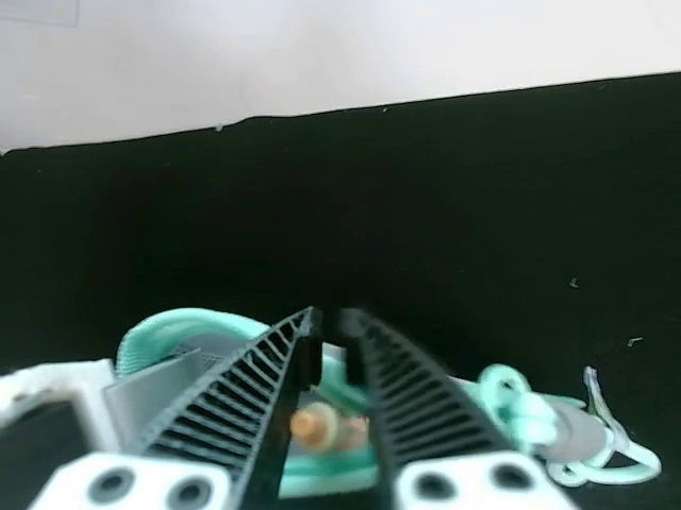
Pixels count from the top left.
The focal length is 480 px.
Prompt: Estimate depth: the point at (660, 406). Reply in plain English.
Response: In this image, the depth of the point at (660, 406) is roughly 28.2 cm.

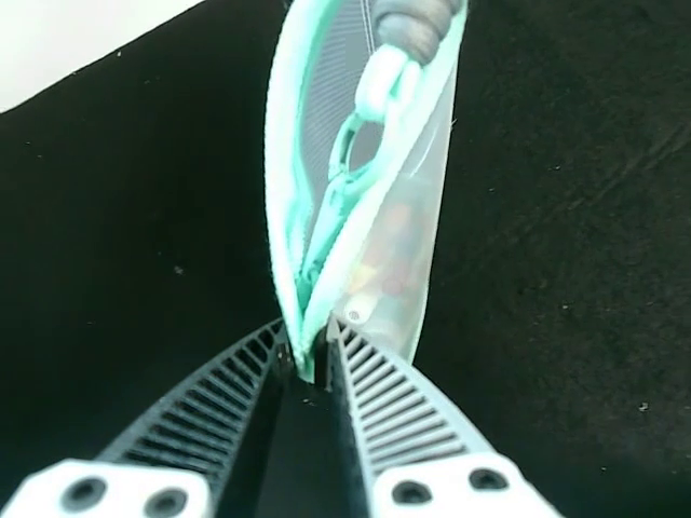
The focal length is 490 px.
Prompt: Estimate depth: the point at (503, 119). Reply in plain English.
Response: In this image, the depth of the point at (503, 119) is roughly 27.3 cm.

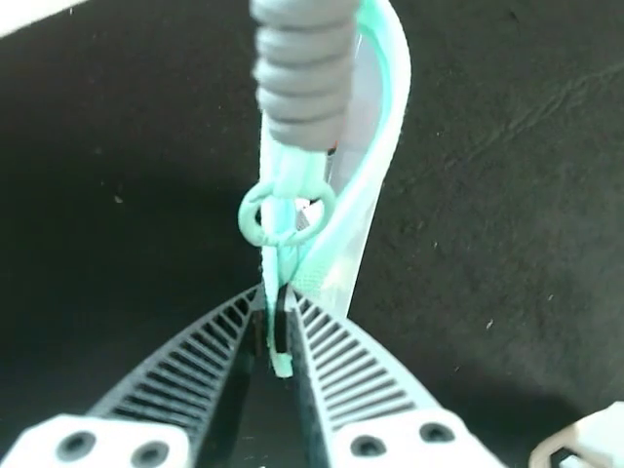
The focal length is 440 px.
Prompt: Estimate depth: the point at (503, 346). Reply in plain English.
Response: In this image, the depth of the point at (503, 346) is roughly 29.8 cm.

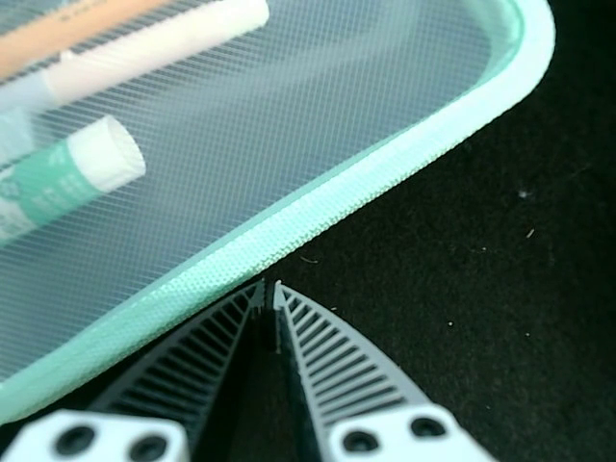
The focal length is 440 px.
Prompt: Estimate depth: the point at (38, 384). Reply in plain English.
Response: In this image, the depth of the point at (38, 384) is roughly 13.3 cm.

